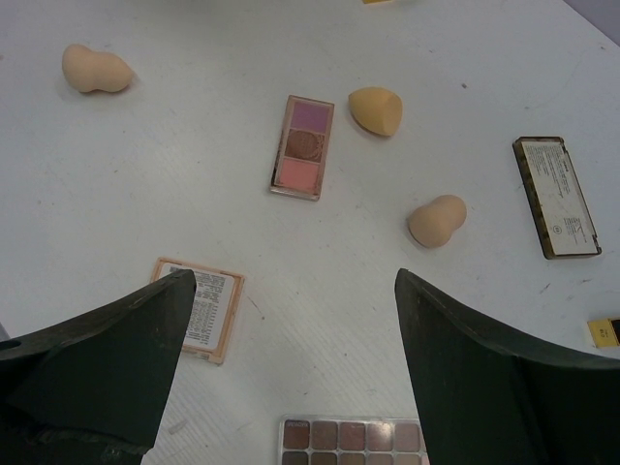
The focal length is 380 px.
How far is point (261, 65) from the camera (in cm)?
39.1
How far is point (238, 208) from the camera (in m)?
0.336
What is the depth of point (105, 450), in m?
0.087
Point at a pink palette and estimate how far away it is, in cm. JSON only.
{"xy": [306, 128], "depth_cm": 36.6}
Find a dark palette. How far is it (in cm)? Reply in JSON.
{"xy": [311, 440], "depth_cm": 27.7}
